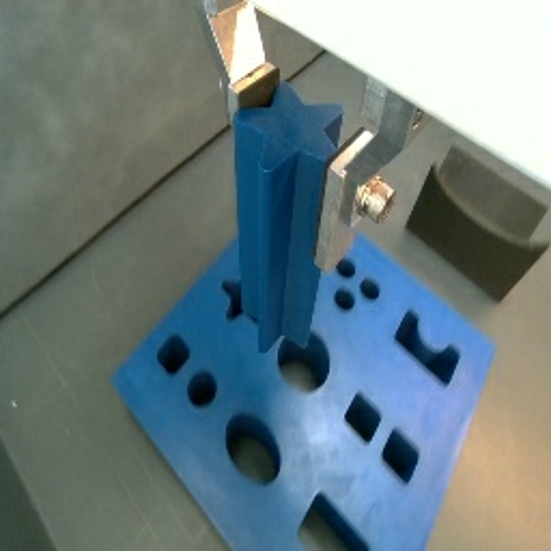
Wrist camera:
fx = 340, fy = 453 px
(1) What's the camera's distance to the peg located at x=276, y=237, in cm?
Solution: Approximately 13.4 centimeters.
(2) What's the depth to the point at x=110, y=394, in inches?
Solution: That's 12.0 inches.
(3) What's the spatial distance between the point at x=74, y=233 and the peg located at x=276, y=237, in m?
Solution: I get 0.316 meters.
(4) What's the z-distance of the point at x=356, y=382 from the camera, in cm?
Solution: The camera is 27.0 centimeters from the point at x=356, y=382.
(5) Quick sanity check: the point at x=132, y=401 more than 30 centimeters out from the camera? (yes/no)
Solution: No
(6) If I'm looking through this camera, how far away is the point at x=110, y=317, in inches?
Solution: Around 13.3 inches.
